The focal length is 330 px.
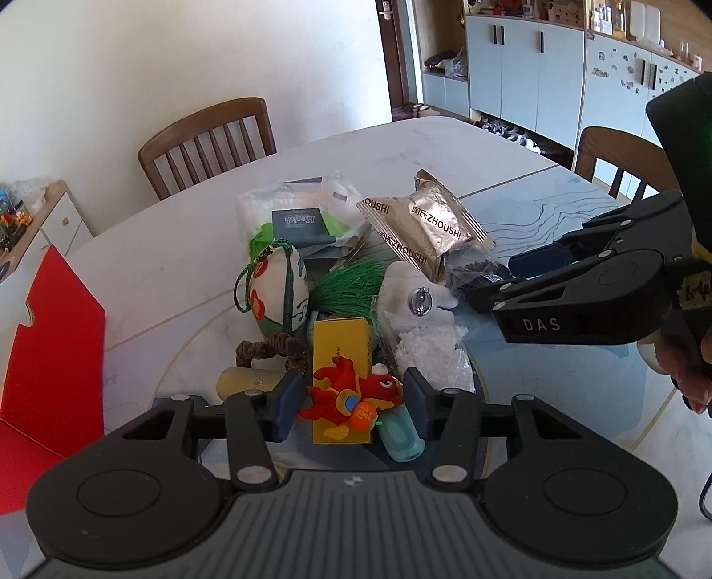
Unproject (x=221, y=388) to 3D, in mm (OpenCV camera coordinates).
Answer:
(-84, 58, 196)

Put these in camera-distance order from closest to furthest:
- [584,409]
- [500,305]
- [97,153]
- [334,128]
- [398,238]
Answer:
[500,305] < [584,409] < [398,238] < [97,153] < [334,128]

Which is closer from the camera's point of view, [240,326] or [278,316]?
[278,316]

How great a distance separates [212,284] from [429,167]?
301 mm

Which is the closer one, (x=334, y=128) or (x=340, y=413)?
(x=340, y=413)

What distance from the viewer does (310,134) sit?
1179 mm

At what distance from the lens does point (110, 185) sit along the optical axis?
91.7cm

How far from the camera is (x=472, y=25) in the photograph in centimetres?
168.8

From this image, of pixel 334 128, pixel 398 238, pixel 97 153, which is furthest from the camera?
pixel 334 128

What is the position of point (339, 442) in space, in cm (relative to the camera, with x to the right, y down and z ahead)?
(-0.7, 7.1, 15.3)

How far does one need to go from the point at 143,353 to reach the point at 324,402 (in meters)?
0.217

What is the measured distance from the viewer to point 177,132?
872 mm

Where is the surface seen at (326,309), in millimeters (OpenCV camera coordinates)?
(-19, 10, 241)

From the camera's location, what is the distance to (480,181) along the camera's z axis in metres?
0.369

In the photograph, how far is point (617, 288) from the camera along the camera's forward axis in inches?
3.61

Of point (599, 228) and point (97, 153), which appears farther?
point (97, 153)

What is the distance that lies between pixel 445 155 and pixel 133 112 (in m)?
1.033

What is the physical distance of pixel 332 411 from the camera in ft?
0.474

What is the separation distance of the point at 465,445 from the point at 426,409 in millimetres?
30

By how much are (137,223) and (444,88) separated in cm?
279.1

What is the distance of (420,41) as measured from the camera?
229.2cm

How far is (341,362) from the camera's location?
163 millimetres
